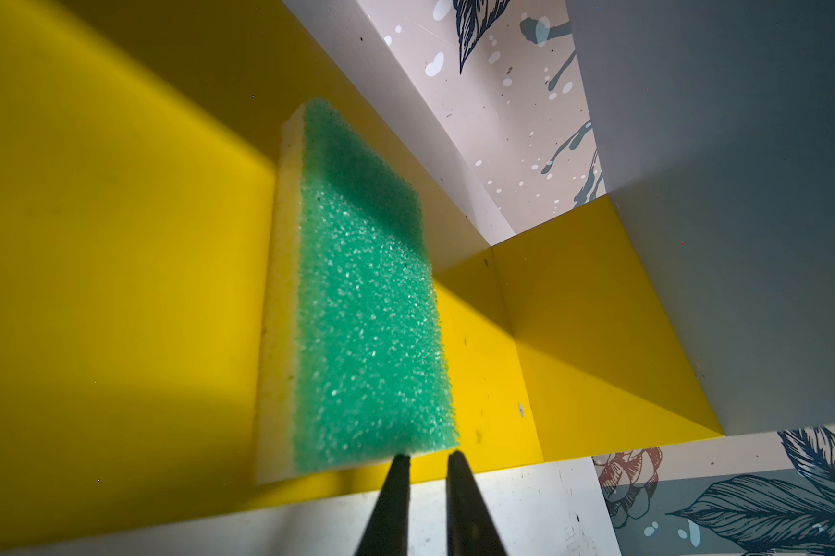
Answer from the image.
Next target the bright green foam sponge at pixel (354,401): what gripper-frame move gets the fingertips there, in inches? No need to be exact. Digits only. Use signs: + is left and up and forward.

[1, 1, 0]

